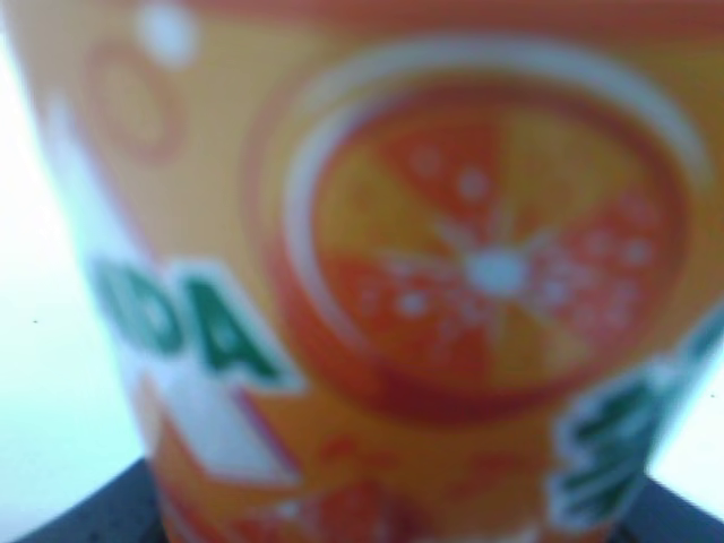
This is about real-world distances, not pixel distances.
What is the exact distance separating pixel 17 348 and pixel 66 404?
0.038 metres

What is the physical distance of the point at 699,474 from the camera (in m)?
0.172

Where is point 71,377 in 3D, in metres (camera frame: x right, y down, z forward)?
(-0.106, 0.045, 0.204)

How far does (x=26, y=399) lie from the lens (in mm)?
196

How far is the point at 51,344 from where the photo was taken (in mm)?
217

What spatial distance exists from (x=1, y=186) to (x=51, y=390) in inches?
5.89

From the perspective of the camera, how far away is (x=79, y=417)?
19.1 centimetres

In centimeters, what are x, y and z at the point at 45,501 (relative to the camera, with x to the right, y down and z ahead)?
(-9.4, 7.4, 16.6)

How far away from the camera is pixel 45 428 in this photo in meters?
0.187

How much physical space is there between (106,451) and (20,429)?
1.25 inches

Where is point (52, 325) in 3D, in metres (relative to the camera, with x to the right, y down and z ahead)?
(-0.123, 0.029, 0.224)

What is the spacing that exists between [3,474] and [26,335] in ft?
0.207

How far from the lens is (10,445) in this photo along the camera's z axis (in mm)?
181

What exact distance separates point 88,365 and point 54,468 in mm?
43

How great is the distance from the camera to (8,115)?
349 mm

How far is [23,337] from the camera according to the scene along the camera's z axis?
0.718 feet

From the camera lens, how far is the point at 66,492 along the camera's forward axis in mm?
169
